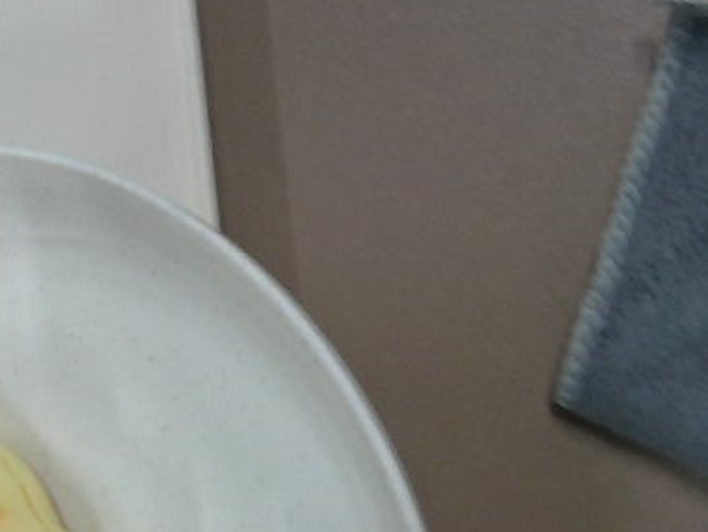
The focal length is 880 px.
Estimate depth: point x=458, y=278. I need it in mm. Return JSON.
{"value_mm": 245}

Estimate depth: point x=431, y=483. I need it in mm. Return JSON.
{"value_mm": 244}

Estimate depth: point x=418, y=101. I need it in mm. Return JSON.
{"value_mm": 247}

